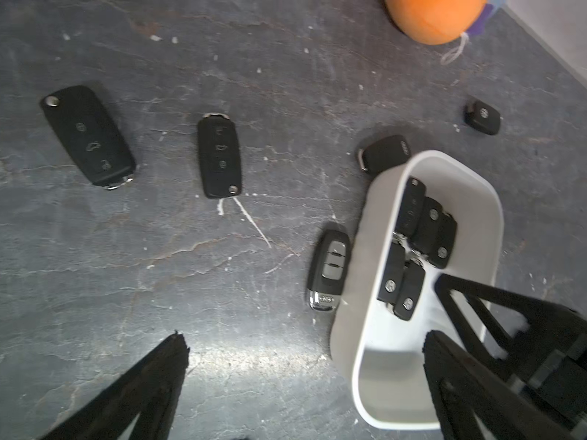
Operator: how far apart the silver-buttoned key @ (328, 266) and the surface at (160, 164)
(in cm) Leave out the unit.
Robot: 17.7
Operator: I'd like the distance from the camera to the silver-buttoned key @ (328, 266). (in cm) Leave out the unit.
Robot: 25.3
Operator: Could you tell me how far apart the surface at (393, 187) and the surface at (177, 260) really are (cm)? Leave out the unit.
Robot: 20.3
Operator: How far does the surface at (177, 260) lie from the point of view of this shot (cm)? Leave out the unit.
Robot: 21.8
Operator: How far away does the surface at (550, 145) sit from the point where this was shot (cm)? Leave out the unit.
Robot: 42.5
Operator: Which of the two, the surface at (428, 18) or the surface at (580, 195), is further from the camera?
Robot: surface at (580, 195)
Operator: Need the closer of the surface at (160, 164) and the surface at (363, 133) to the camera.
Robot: surface at (160, 164)
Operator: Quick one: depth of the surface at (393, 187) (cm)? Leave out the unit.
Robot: 22.5
